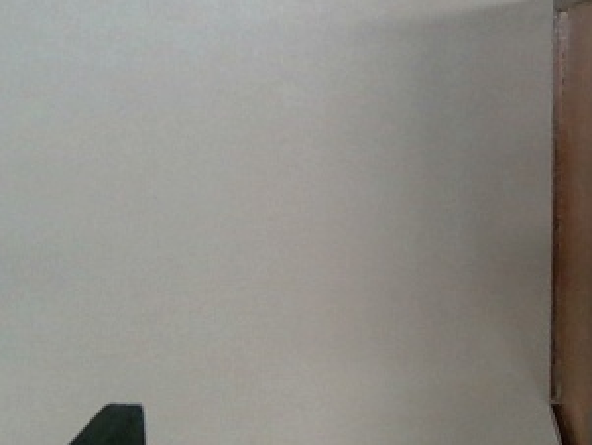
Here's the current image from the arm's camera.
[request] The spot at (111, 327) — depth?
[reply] 70 cm
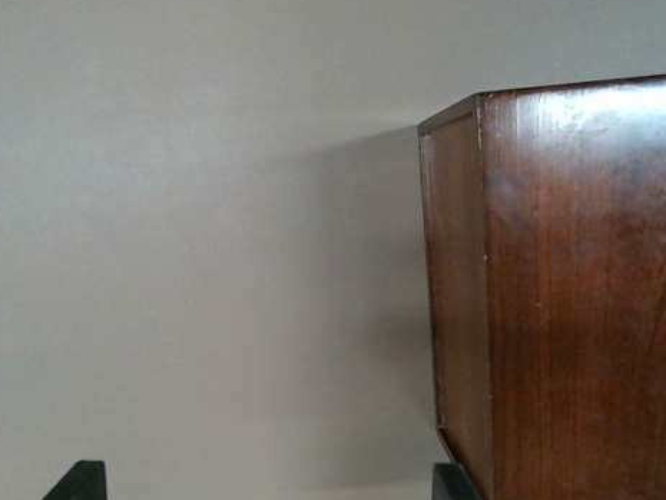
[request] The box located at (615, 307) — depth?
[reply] 41 cm
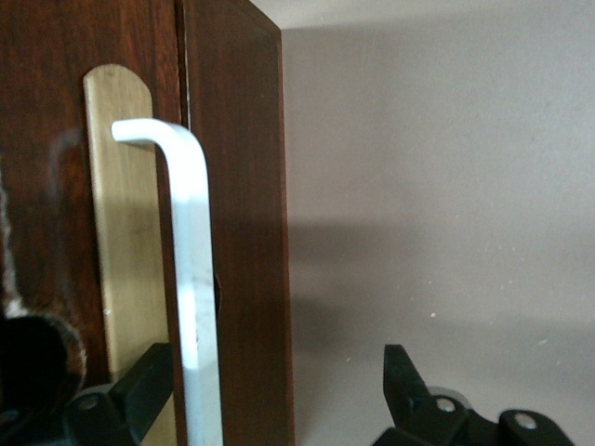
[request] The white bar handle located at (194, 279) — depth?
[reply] 13 cm
